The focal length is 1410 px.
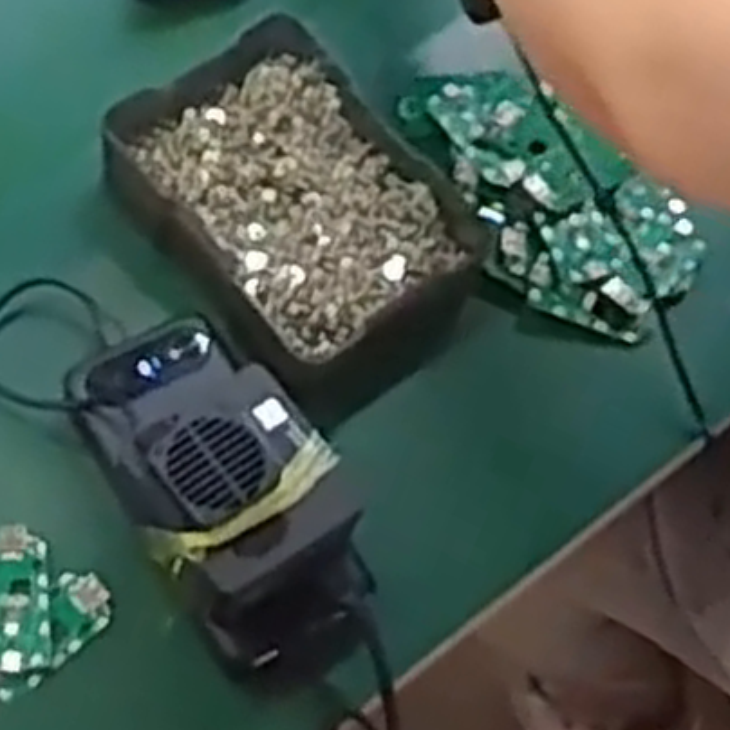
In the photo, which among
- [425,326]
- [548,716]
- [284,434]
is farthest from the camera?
[548,716]

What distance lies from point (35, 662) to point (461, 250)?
27.0 centimetres

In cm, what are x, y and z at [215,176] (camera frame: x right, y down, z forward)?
(-7.2, -9.0, 68.0)

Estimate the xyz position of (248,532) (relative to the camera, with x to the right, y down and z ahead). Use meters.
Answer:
(-0.045, 0.065, 0.544)

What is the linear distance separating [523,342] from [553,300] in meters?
0.024

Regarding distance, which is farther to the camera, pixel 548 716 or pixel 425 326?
pixel 548 716

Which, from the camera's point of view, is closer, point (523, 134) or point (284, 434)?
point (284, 434)

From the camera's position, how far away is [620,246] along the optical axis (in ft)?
2.293

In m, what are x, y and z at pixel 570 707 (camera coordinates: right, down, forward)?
(0.161, 0.270, 1.109)

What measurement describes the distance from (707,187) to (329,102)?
0.708 ft

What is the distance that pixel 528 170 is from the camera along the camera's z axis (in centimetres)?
70.8

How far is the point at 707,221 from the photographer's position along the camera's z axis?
728 millimetres

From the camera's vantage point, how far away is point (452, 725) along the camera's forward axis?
4.314 ft

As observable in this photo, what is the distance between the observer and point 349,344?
63.0 cm

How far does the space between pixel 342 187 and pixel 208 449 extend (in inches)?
7.42

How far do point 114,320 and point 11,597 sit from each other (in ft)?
0.447

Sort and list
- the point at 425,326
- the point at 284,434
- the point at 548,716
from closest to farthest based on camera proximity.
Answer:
1. the point at 284,434
2. the point at 425,326
3. the point at 548,716

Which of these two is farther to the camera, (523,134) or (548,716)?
(548,716)

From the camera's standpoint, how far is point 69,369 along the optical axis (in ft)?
2.047

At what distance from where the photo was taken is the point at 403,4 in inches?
32.22

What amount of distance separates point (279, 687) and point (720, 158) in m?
0.268

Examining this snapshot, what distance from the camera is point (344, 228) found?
26.31 inches

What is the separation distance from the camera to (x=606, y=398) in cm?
68.3
